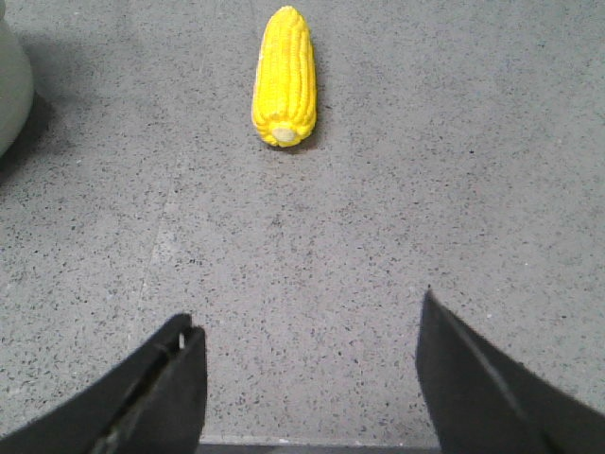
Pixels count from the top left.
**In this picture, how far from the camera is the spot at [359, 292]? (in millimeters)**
301 millimeters.

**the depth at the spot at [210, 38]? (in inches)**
19.1 inches.

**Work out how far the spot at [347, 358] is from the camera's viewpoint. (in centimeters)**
27.5 centimeters.

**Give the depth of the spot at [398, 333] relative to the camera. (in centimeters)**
28.4 centimeters.

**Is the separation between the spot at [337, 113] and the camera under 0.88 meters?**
Yes.

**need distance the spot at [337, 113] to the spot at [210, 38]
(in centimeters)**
17.5 centimeters.

